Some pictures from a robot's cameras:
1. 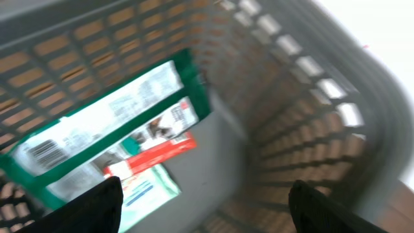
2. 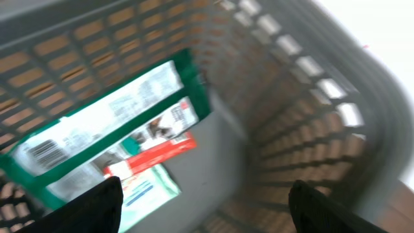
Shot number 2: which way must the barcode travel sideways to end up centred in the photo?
right

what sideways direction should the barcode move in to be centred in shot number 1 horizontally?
right

